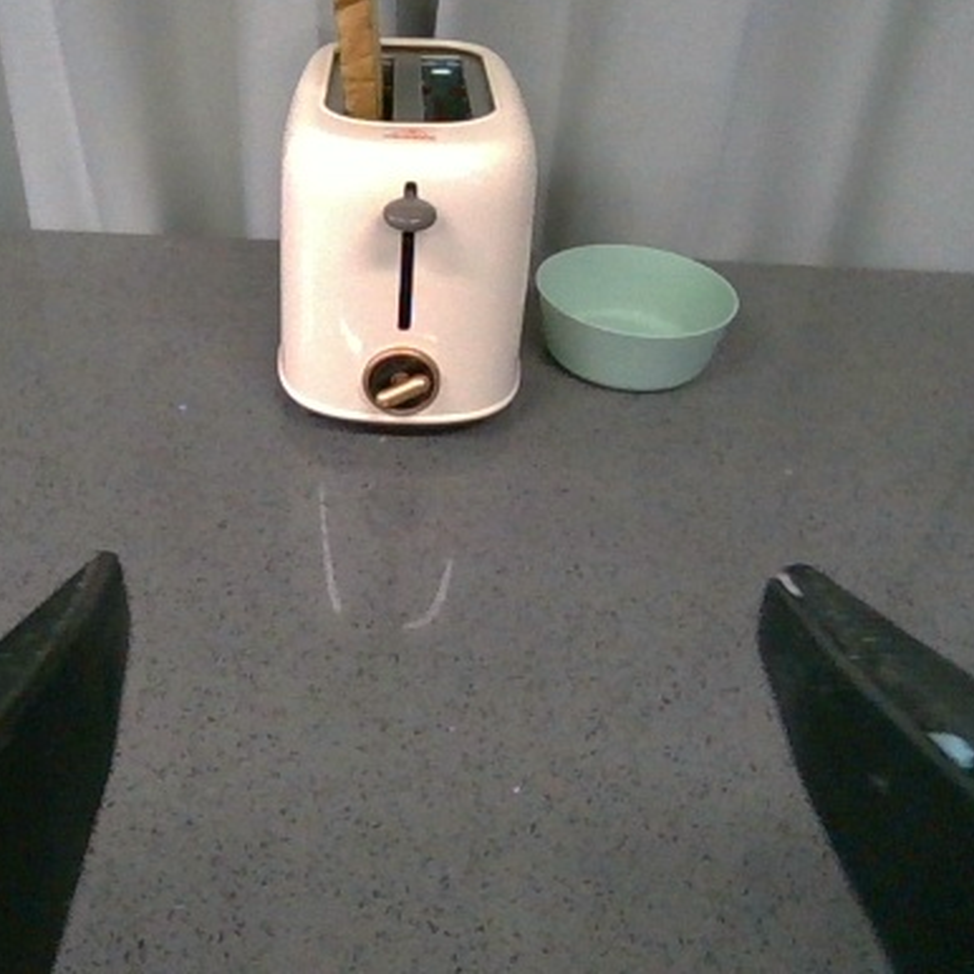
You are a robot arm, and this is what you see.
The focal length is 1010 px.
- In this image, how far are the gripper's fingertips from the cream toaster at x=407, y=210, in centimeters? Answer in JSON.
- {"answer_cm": 36.9}
